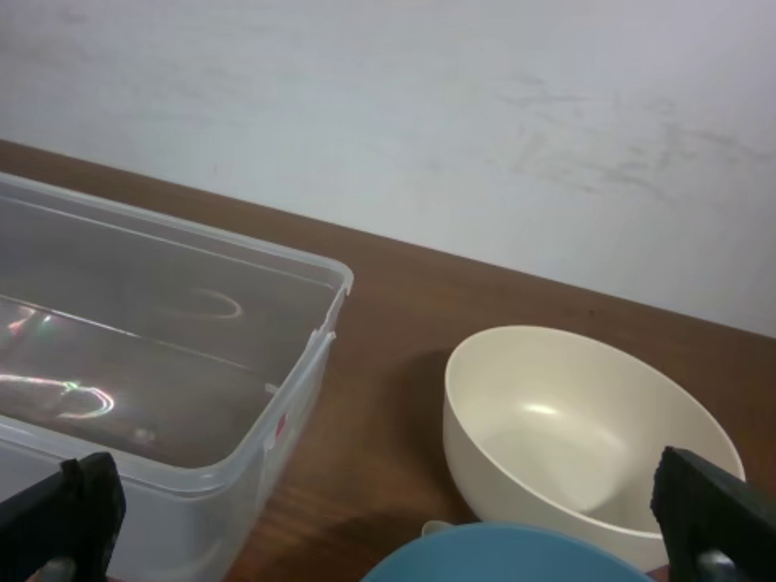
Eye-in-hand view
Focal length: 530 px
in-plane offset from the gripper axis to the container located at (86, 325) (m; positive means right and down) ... (-0.22, 0.12)
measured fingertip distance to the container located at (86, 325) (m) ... 0.37
